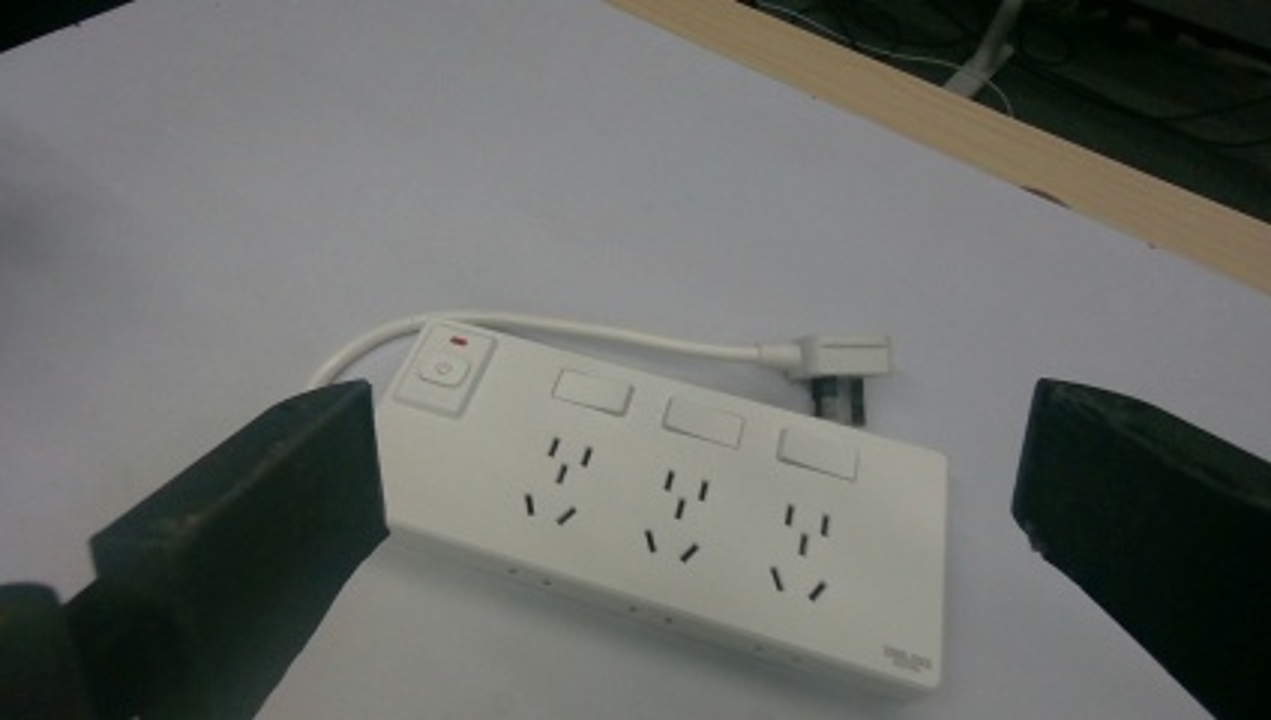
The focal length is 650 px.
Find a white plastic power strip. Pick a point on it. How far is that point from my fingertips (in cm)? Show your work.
Where the fingertips would meet: pixel (686, 397), depth ≈ 11.2 cm
White plastic power strip: pixel (726, 517), depth ≈ 22.8 cm
Forward = object depth − fingertip depth = 22.8 − 11.2 = 11.6 cm
Right of the fingertips ≈ 2.4 cm
Down from the fingertips ≈ 4.9 cm
Straight-line distance = √(forward² + right² + down²) = √(11.6² + 2.4² + 4.9²) = 12.8 cm
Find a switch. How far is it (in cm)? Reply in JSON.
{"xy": [693, 418], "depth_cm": 24.8}
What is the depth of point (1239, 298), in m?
0.331
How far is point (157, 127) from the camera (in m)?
0.362
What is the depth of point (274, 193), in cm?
33.9
